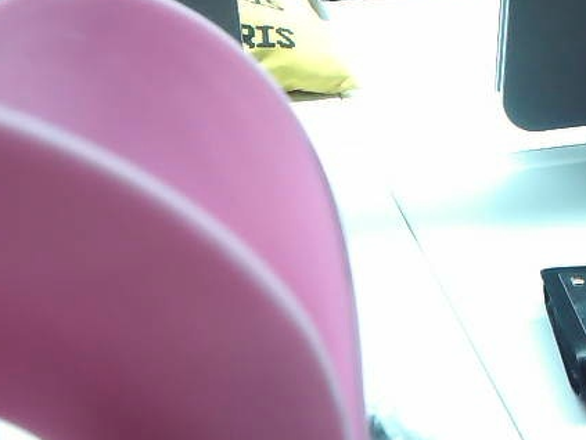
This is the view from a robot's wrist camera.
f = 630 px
(1) How far apart are pixel (409, 417) and pixel (319, 20) in real space, point to point (cm)?
Solution: around 57 centimetres
(2) Pixel (499, 96) is how far from pixel (438, 327) (cm)?
Solution: around 23 centimetres
(3) If you measured from the camera, would pixel (438, 327) or pixel (499, 96) be closer?
Solution: pixel (438, 327)
(4) Quick one: pixel (319, 20) nearer the lens than pixel (520, 114)? Reply YES or NO.
Solution: NO
(5) Between pixel (405, 69) and pixel (409, 417), which is further from where the shot was taken?
Solution: pixel (405, 69)
(6) Tell me the distance from the viewpoint to pixel (288, 6). (Unit: cm)
Solution: around 74 centimetres
(7) how far away is pixel (288, 6) from pixel (520, 114)
(Unit: cm)
Solution: around 35 centimetres
